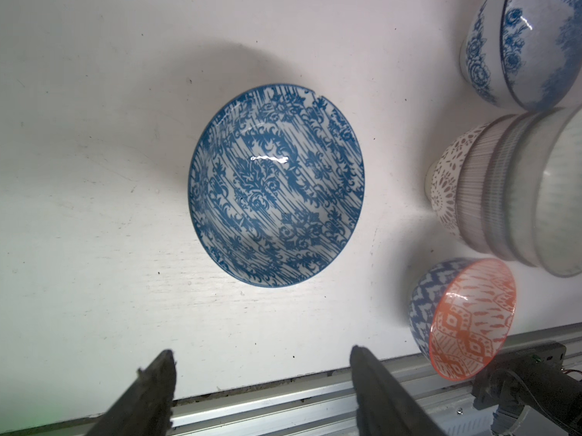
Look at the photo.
The gap from the gripper tips to the blue-and-white scroll-patterned ceramic bowl at [275, 185] is around 135 mm.
